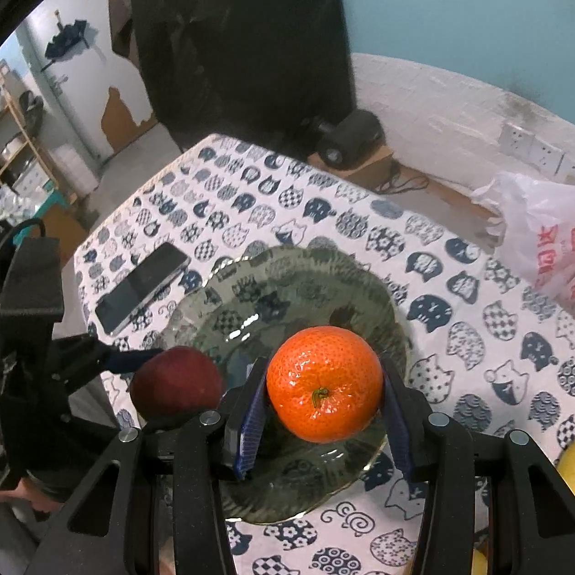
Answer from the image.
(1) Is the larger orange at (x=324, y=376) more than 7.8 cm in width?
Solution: no
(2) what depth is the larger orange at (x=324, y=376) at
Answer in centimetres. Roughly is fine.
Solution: about 9 cm
